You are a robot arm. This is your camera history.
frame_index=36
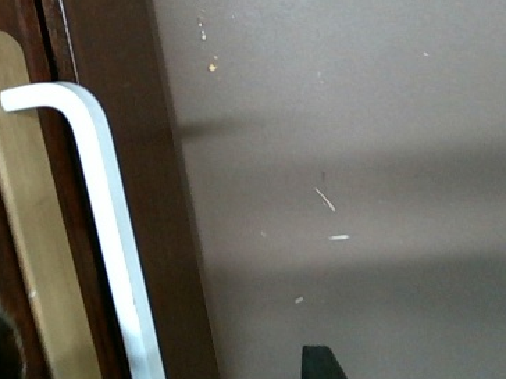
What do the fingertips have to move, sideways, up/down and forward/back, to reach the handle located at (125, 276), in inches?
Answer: left by 0.3 inches; up by 0.8 inches; forward by 0.6 inches
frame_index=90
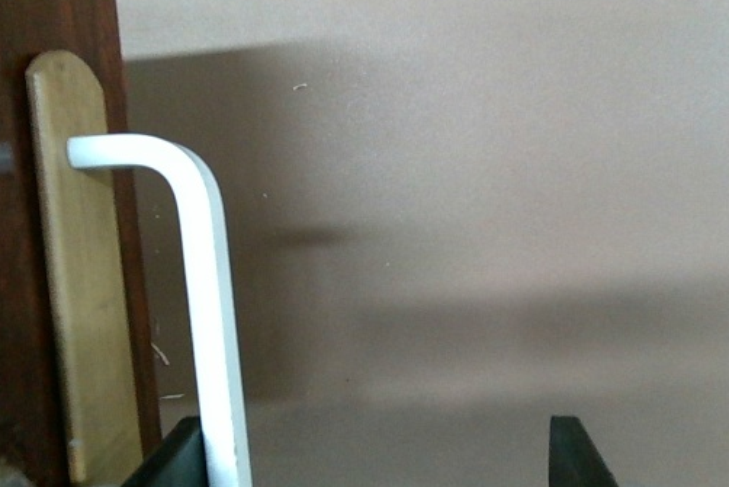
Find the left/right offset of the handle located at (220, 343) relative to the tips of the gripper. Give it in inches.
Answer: left by 1.5 inches
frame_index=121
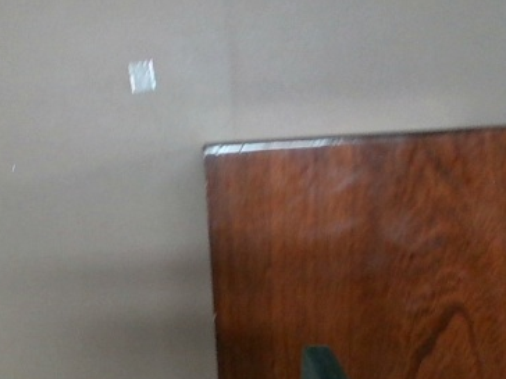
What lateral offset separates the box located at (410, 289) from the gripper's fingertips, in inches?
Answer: right by 6.3 inches
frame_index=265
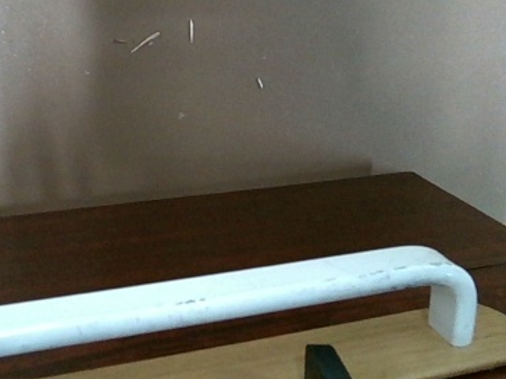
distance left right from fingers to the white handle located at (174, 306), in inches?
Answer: right by 0.4 inches
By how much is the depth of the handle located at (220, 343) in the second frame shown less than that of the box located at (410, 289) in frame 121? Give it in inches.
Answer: 8.1 inches
